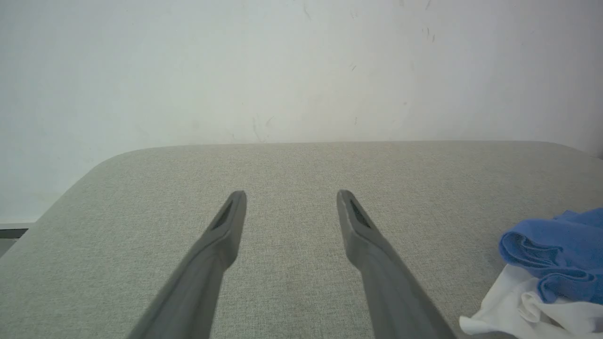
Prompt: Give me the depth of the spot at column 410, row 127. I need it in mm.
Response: 654 mm

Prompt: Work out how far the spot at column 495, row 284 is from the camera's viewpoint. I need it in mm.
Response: 203 mm

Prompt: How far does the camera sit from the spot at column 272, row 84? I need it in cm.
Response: 54.9 cm

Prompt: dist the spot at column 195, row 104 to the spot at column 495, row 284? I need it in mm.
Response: 608 mm

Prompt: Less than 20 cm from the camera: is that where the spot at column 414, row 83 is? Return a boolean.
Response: False

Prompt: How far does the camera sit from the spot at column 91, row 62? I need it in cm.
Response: 48.2 cm

